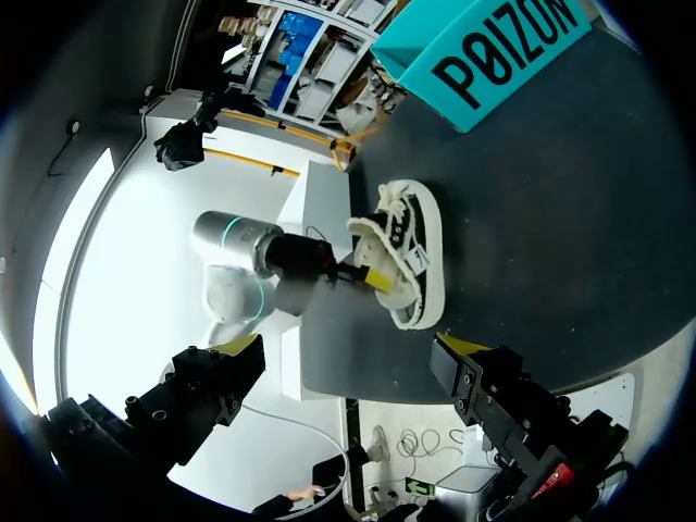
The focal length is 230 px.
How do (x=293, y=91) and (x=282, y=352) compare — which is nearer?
(x=282, y=352)

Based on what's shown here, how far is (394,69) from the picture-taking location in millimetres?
315

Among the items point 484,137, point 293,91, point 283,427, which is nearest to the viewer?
point 484,137

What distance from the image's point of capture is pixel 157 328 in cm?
111.4

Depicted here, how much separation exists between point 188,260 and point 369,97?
2197 millimetres

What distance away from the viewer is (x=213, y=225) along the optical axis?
0.366m

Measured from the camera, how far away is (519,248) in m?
0.223

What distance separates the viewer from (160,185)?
148.0cm

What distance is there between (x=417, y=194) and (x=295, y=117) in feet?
7.619

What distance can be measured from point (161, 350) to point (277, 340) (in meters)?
0.893

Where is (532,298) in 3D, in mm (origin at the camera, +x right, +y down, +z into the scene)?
(207, 46, 196)

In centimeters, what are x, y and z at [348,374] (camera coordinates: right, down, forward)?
(-0.2, 27.5, 49.5)

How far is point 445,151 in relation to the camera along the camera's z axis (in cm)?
35.7

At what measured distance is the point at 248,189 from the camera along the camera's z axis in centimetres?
189.9

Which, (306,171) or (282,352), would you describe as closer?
(306,171)

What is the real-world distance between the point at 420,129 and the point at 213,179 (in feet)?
6.506

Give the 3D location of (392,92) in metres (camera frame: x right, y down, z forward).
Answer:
(0.325, -1.263, 1.403)

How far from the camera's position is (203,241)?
364mm

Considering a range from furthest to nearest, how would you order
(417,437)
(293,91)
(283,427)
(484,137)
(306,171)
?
1. (293,91)
2. (283,427)
3. (417,437)
4. (306,171)
5. (484,137)

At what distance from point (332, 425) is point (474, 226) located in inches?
72.11

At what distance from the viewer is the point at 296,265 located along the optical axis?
1.052 ft

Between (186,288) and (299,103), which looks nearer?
(186,288)

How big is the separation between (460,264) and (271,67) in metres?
3.134
